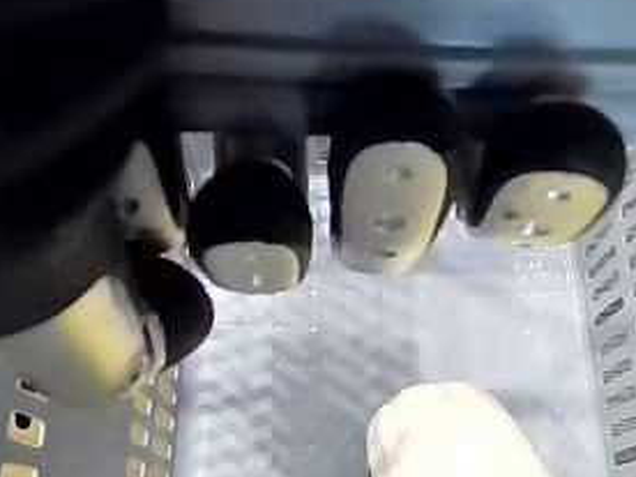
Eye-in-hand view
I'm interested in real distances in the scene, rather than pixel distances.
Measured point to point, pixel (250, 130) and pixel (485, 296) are twenty-nine centimetres apart.
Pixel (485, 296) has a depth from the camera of thirty-six centimetres.
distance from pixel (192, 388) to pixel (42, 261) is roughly twenty-nine centimetres
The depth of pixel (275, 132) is nine centimetres.
